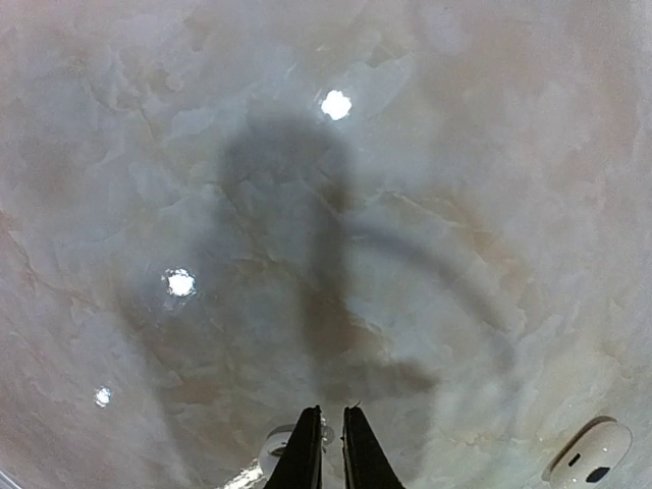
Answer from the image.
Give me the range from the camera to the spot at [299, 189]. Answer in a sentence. The z-distance from the camera to the spot at [299, 189] is 9.8 cm.
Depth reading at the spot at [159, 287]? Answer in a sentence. Seen from the camera, the spot at [159, 287] lies at a depth of 10.4 cm.
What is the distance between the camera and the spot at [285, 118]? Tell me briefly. The camera depth at the spot at [285, 118] is 9.3 cm.
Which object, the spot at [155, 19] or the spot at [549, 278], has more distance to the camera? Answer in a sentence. Seen from the camera, of the spot at [155, 19] and the spot at [549, 278] the further one is the spot at [549, 278].
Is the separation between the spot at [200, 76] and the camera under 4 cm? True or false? false
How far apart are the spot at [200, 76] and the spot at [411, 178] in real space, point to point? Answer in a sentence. Taking depth into account, the spot at [200, 76] and the spot at [411, 178] are 6.8 cm apart.
